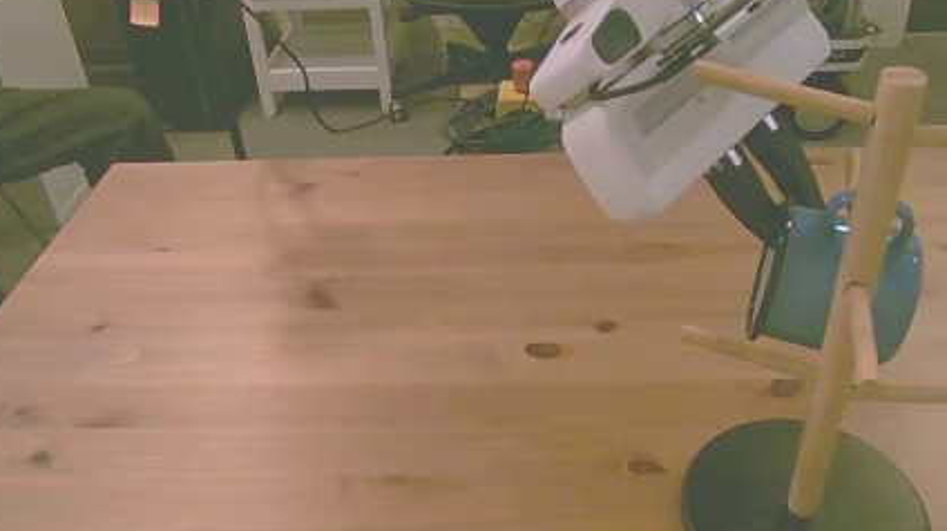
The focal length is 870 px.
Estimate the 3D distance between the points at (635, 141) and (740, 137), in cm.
10.0
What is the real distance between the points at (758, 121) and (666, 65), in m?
0.075
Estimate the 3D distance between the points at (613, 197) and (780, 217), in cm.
11.3
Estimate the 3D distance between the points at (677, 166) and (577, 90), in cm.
7.2
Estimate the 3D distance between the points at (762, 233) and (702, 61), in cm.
11.3
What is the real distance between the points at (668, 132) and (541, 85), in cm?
7.8
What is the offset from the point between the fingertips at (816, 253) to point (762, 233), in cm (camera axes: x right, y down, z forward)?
-3.7, -1.3, -1.0
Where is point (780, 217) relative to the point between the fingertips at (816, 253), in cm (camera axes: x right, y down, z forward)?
-2.9, -2.3, -2.0
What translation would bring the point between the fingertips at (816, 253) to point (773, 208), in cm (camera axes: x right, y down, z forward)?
-3.3, -2.8, -2.1
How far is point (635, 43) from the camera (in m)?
0.485
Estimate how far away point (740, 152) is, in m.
0.529
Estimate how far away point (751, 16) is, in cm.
54.7
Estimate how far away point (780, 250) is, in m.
0.544
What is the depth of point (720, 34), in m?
0.534
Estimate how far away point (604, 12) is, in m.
0.485
